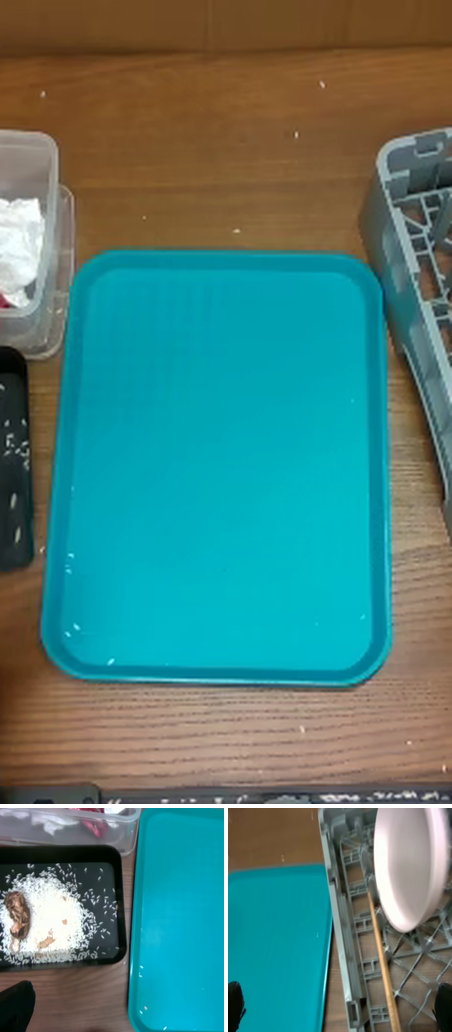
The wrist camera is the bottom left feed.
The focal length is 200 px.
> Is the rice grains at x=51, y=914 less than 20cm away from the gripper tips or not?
no
